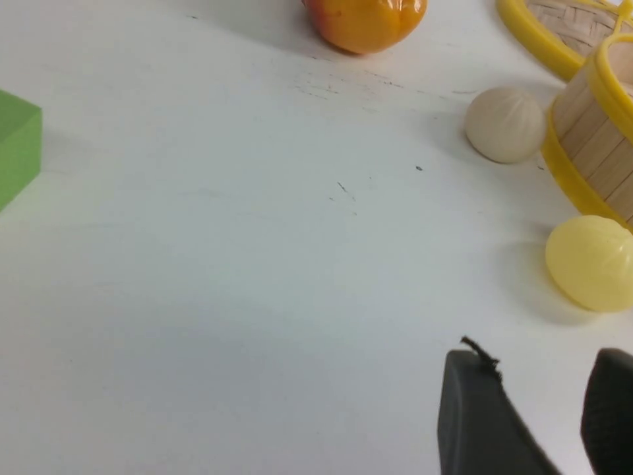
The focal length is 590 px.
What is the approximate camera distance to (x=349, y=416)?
0.715ft

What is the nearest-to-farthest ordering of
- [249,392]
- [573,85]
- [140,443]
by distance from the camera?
[140,443], [249,392], [573,85]

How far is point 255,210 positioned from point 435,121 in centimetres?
16.7

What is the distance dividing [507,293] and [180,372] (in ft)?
0.56

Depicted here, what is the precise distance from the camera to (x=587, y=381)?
0.368ft

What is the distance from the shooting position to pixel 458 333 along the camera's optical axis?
26.7 cm

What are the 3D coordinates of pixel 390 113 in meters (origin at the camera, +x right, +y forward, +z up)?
(0.047, 0.377, 0.078)

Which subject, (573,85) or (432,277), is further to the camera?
(573,85)

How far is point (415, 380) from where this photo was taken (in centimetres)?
24.0

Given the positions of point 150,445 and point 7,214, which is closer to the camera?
point 150,445

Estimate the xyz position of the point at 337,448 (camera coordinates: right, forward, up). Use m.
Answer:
(0.007, 0.207, -0.074)

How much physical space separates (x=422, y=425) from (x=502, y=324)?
0.08m

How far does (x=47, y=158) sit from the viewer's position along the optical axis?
25.3 cm

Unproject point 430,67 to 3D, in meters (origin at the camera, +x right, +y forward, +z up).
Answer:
(0.083, 0.441, 0.125)

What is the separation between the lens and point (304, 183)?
11.82 inches

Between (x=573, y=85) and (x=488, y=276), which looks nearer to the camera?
(x=488, y=276)

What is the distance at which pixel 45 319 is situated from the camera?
203mm

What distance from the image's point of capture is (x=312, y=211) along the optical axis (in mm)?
288

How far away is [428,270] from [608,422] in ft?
0.60

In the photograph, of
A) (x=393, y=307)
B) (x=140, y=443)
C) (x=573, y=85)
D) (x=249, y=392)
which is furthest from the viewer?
(x=573, y=85)

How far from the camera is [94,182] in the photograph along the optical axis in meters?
0.25

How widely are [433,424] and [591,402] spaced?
124 millimetres

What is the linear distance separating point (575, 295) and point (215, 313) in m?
0.19
